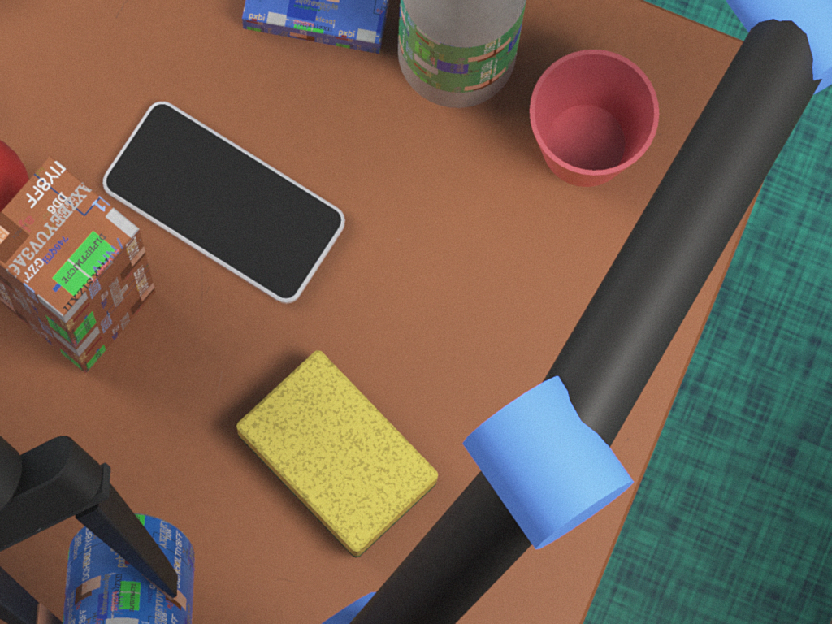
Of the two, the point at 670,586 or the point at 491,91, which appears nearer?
the point at 491,91

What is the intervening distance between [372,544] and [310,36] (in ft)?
1.073

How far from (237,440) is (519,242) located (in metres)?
0.219

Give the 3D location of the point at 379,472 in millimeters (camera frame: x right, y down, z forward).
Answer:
(-22, 99, 2315)

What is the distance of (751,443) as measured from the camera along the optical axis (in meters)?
3.247

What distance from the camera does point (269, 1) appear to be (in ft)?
7.802

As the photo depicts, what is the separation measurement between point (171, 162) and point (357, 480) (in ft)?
0.787

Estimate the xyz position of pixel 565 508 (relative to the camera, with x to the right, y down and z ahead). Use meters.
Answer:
(0.069, 0.091, 1.736)

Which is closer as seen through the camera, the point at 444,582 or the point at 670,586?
the point at 444,582

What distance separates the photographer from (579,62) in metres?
2.325

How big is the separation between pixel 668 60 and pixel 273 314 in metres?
0.302

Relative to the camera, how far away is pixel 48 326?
2.275m

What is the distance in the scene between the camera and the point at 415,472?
7.596 ft

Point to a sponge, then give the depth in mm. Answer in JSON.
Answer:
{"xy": [337, 453], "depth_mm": 2316}

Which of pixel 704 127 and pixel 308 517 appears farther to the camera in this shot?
pixel 308 517

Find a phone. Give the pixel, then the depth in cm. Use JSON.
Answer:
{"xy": [223, 202], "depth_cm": 237.1}

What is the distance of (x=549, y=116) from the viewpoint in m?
2.373

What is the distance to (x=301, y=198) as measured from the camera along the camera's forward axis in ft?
7.784

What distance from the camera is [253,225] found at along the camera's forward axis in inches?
93.26
